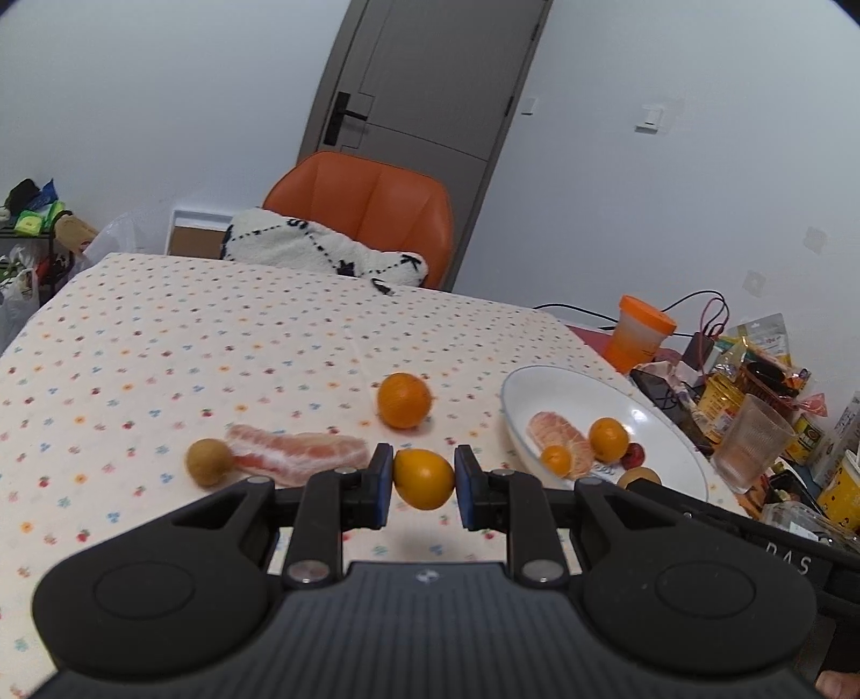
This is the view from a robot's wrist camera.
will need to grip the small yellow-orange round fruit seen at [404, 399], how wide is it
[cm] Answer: 3.9 cm
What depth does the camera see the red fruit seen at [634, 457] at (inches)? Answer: 12.3 in
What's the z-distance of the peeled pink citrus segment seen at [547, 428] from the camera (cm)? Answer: 31.6 cm
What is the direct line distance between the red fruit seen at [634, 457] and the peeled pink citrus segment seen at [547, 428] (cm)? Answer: 8.9 cm
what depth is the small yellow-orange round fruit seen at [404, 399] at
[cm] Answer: 27.7 cm
